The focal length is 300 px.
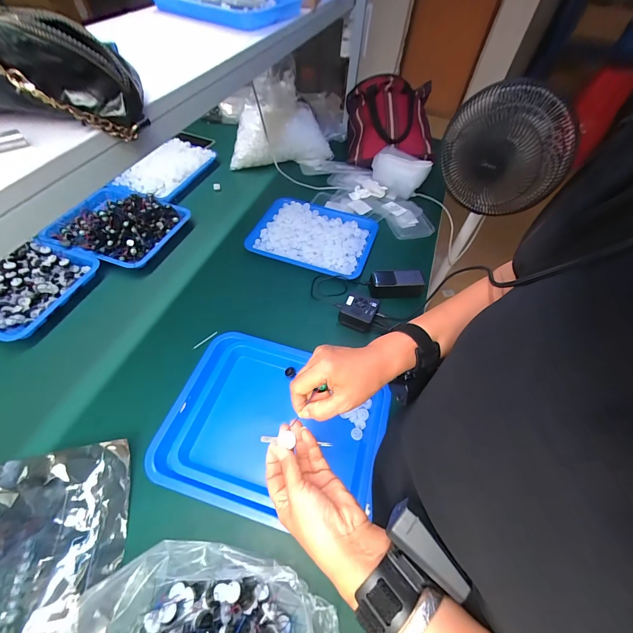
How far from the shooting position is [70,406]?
710 millimetres

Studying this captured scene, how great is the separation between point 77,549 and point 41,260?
63.2cm

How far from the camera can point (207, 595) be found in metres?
0.41

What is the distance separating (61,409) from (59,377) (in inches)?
2.98

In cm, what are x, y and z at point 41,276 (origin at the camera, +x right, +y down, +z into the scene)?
(-64.6, -9.4, 70.4)

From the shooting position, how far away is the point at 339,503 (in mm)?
296

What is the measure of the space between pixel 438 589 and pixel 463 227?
40.43 inches

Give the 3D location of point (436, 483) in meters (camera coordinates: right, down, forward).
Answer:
(0.105, 0.147, 0.264)

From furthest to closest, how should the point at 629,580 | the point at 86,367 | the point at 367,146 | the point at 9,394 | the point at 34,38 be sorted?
the point at 367,146 > the point at 86,367 > the point at 9,394 > the point at 34,38 > the point at 629,580

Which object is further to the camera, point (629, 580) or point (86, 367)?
point (86, 367)

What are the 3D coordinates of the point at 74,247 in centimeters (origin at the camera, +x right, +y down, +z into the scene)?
(-60.0, -17.1, 74.4)

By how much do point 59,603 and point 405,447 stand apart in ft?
1.66

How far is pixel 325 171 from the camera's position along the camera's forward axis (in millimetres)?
1024

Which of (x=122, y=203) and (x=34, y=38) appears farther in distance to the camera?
(x=122, y=203)

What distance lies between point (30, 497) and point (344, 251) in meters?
0.79

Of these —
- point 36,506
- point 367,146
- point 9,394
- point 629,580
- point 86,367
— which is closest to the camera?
point 629,580

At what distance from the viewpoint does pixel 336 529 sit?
26.8 centimetres

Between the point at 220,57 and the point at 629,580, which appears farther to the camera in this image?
the point at 220,57

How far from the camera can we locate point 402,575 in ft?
0.80

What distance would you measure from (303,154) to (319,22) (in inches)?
12.89

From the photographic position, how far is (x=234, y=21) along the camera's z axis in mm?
543

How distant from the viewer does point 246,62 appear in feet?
1.84

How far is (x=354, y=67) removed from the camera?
4.162 feet
